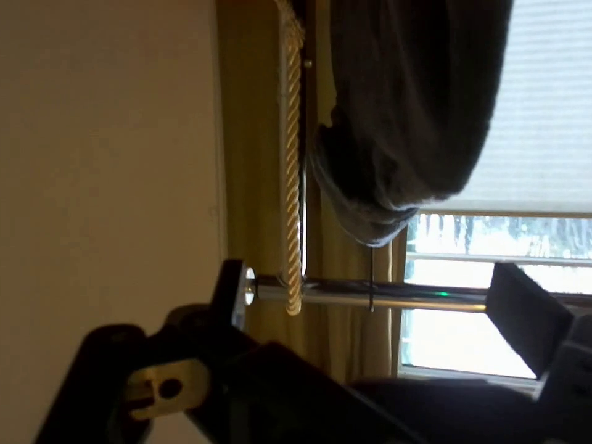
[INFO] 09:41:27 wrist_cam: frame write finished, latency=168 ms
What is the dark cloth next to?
The dark cloth is hanging next to the twisted gold rope, in front of the window.

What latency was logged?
168 ms

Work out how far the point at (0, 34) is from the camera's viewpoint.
around 1341 millimeters

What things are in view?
Rope, dark cloth, metal bar, window, blind, curtain, wall, black gripper parts

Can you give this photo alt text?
A robot's-eye view of a gold rope and dark cloth hanging by a bright window with a blind.

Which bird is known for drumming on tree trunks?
The woodpecker

